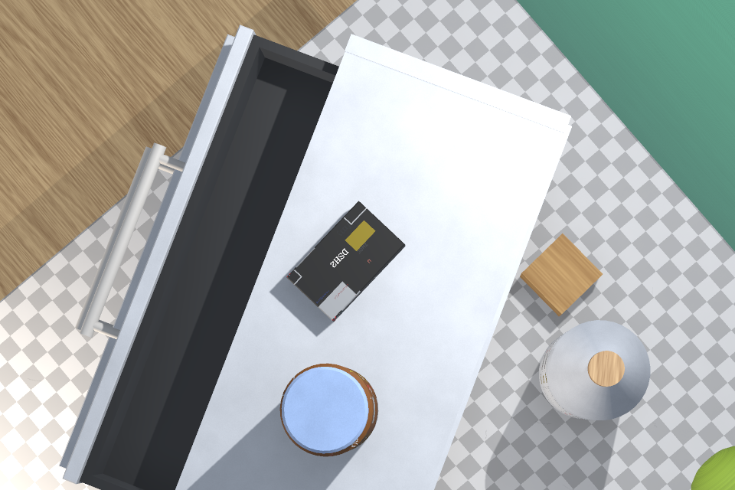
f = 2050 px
Q1. Is the box at pixel (346, 261) nearer to the camera than point (88, 126), or the other way round?
A1. The box at pixel (346, 261) is nearer.

Q2. Say the depth of point (451, 455).
A2. Depth: 2.03 m.

Q3. Less than 0.9 m between the lens and the block at pixel (560, 275)? Yes or no?
A3. No.

Q4. Is point (187, 273) nearer the camera than the jar at pixel (328, 409), or is it the reverse?
A4. The jar at pixel (328, 409) is in front.

Q5. Tell me the distance from the viewpoint to point (419, 215).
A5. Looks like 1.63 m.

Q6. Roughly how far is point (451, 455) from the block at pixel (560, 275) in the actual scene?
A6. Just about 0.21 m.

Q7. depth of the bottle at pixel (595, 371)
A7. The camera is 1.72 m from the bottle at pixel (595, 371).

